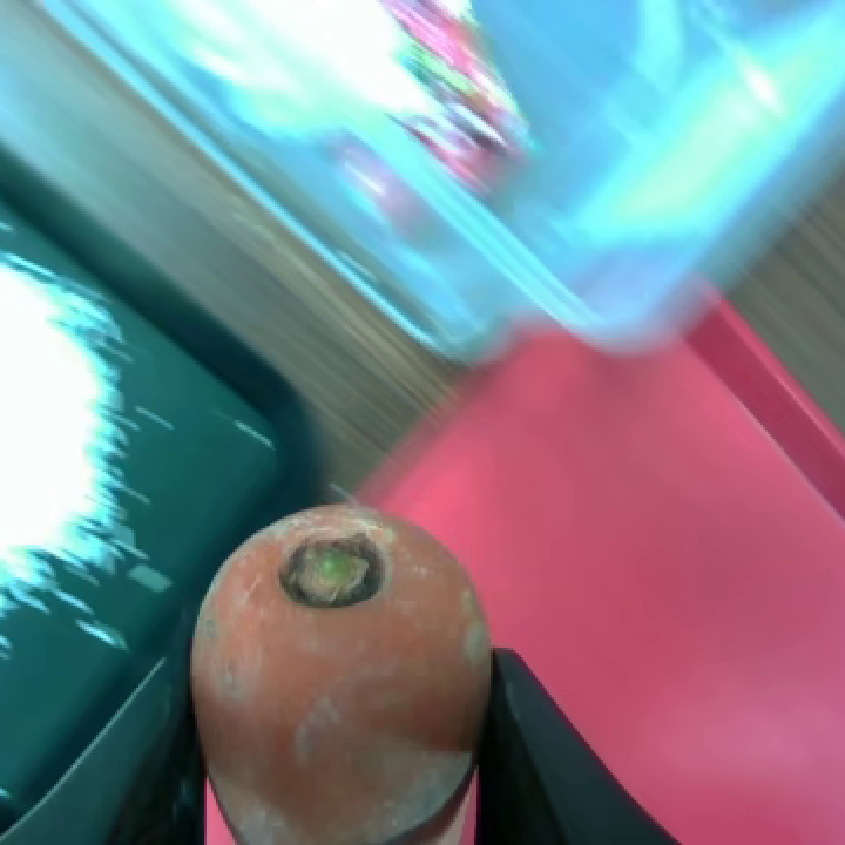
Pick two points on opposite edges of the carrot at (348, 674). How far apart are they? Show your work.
Physical span ~ 3.2 cm
Opposite edges: (193, 674), (489, 674)
Apparent span = 489 - 193 = 296 px
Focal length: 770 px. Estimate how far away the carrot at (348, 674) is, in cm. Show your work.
Depth = focal length * physical span / apparent span = 770 * 3.2 / 296 = 8.3 cm
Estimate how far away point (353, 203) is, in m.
0.259
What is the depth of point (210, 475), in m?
0.255
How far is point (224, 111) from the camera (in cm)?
25.0
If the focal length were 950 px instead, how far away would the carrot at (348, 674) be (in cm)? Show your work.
Depth = focal length * physical span / apparent span = 950 * 3.2 / 296 = 10.3 cm
